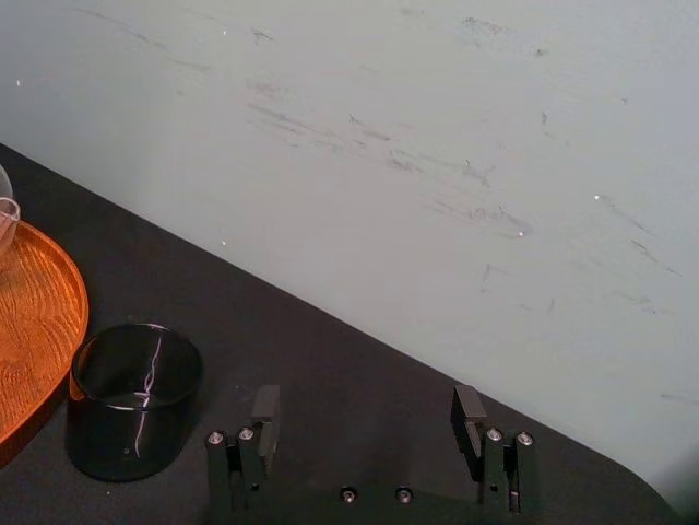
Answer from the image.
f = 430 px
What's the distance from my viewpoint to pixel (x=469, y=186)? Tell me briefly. From the viewpoint of this photo, pixel (x=469, y=186) is 365 millimeters away.
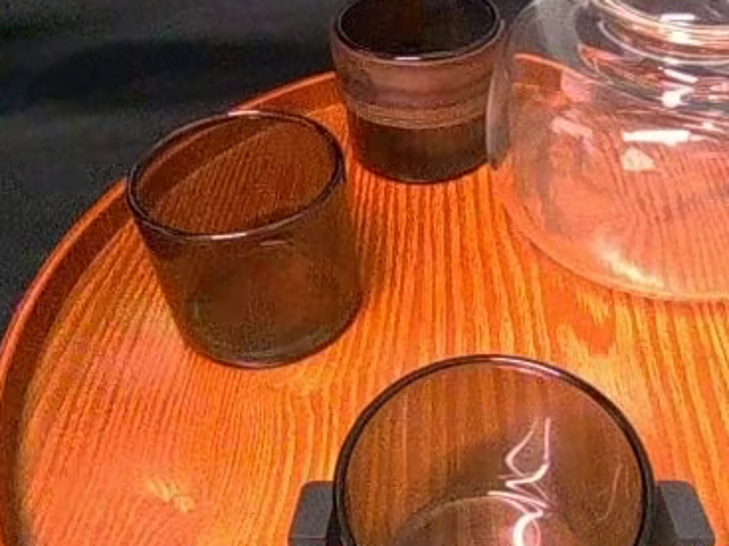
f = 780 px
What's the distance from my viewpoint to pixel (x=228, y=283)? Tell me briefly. From the viewpoint of this photo, pixel (x=228, y=283) is 245 millimeters away.
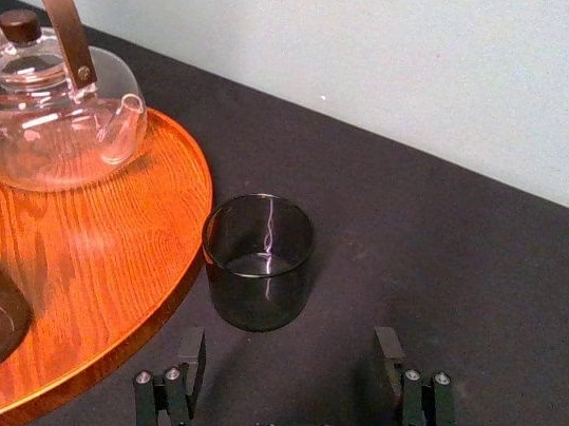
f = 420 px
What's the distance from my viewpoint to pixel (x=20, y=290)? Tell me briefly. From the viewpoint of this photo, pixel (x=20, y=290) is 269 millimeters away.
